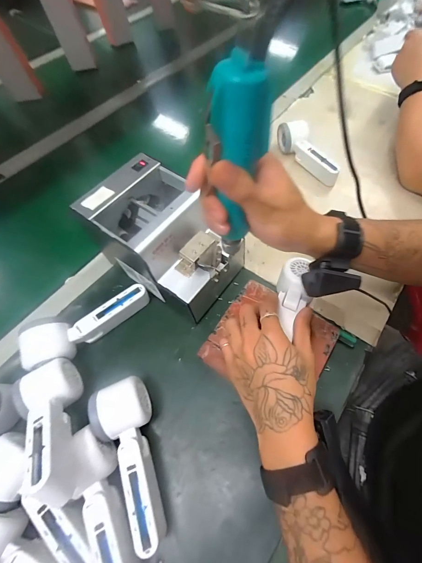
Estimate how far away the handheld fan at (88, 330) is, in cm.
39.3
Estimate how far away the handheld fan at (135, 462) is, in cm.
32.5
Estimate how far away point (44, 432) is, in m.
0.276
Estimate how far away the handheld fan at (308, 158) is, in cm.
57.5
